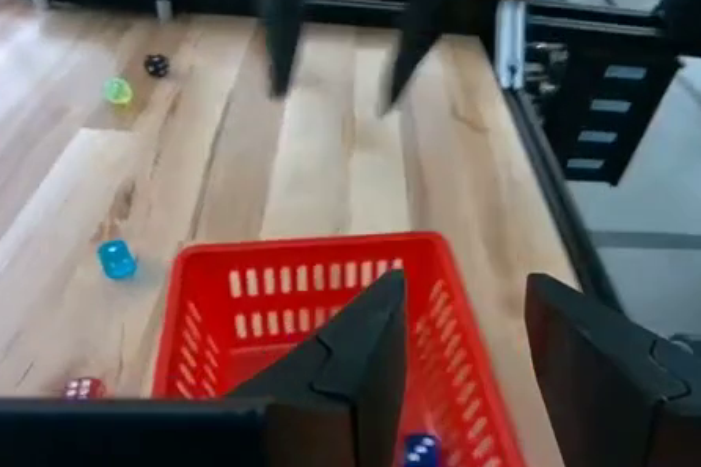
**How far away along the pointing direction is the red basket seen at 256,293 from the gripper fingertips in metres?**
approx. 0.103 m

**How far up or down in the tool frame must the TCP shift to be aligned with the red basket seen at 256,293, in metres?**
0.055 m down

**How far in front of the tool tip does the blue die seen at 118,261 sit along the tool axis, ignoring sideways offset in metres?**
approx. 0.136 m

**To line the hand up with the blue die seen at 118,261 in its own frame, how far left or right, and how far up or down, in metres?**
0.163 m to the left, 0.056 m down

